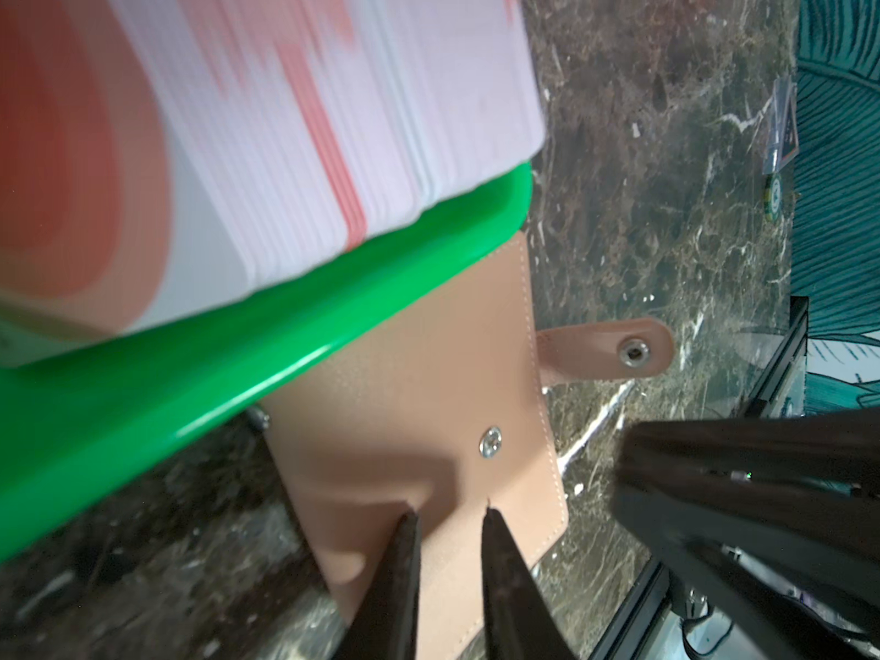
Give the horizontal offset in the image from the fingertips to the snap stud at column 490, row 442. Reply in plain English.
The arm's lateral step to align the jaws with the snap stud at column 490, row 442 is 12 millimetres to the right.
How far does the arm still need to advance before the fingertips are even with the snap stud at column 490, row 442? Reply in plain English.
For the fingertips to be even with the snap stud at column 490, row 442, the arm must advance 18 millimetres.
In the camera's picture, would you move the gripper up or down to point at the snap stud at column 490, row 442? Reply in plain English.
For the fingers to point right at the snap stud at column 490, row 442, the wrist-cam view says move up.
